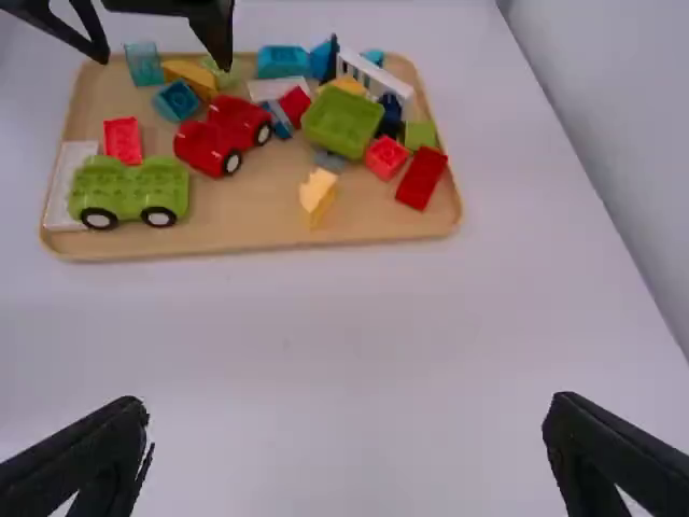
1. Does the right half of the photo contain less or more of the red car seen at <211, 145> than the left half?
Less.
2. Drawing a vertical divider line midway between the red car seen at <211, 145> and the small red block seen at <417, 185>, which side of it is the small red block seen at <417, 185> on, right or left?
Right.
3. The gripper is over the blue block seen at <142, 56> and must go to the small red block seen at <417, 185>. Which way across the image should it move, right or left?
Right.
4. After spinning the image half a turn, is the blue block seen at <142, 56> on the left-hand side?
No.
